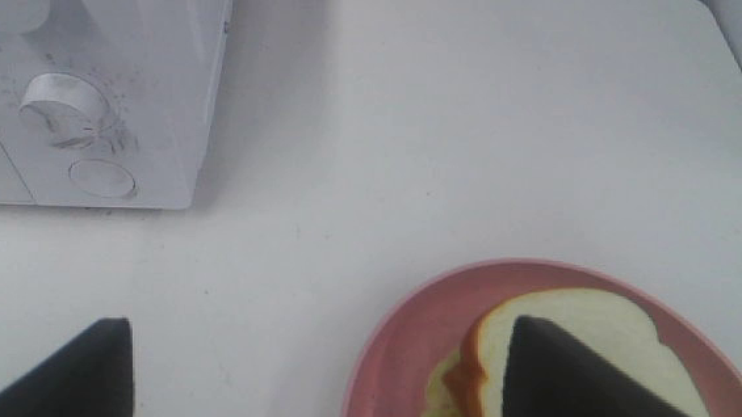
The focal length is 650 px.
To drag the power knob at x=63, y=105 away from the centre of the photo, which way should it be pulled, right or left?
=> left
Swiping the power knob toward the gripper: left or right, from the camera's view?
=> right
